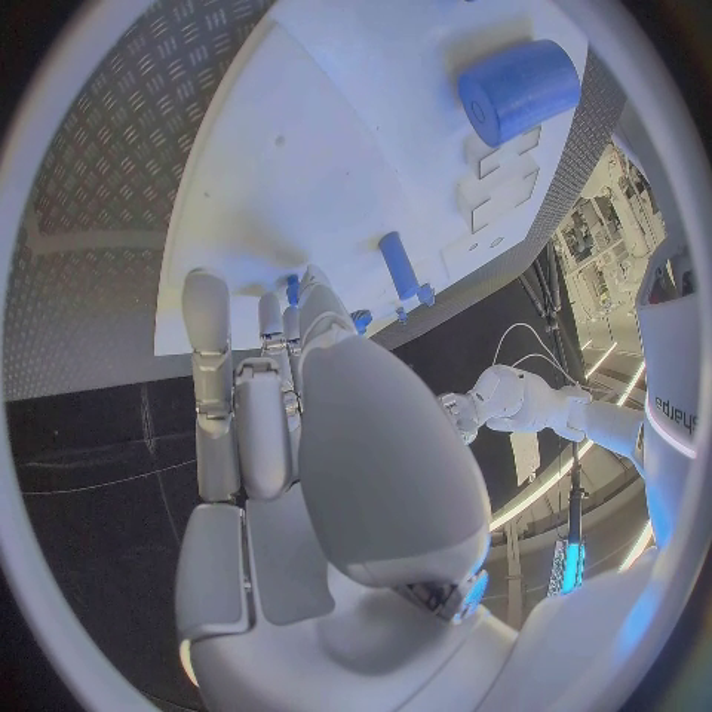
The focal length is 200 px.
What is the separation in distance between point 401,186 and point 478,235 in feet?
0.446

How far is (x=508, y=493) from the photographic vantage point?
87.6 cm

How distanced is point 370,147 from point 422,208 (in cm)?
7.3

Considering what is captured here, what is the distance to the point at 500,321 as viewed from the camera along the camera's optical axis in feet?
2.135

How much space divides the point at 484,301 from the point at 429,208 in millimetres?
708

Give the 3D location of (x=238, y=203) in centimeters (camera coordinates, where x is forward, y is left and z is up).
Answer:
(7.4, 5.1, 5.6)

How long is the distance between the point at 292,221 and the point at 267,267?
1.37 inches

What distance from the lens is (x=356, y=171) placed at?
8.7cm

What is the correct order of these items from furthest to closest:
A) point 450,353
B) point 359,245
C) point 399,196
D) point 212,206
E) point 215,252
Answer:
point 450,353, point 359,245, point 399,196, point 215,252, point 212,206

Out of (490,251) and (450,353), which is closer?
(490,251)

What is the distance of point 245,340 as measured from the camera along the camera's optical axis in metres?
0.208

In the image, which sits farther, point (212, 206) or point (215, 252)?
point (215, 252)

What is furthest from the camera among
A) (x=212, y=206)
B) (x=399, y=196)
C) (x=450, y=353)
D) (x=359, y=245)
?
(x=450, y=353)

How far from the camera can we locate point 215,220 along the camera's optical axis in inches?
2.92

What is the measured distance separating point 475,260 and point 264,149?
1.003 feet

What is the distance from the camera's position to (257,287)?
136 millimetres

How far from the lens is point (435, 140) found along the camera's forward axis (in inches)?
3.24

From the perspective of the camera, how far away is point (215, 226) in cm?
7.7

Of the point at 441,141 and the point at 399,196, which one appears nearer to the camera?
the point at 441,141

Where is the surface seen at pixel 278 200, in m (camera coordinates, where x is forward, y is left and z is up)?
(0.084, 0.035, 0.061)

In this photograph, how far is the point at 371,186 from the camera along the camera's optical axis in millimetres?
100

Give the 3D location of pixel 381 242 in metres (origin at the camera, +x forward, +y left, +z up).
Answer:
(0.135, -0.024, 0.065)

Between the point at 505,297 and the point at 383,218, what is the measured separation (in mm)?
768
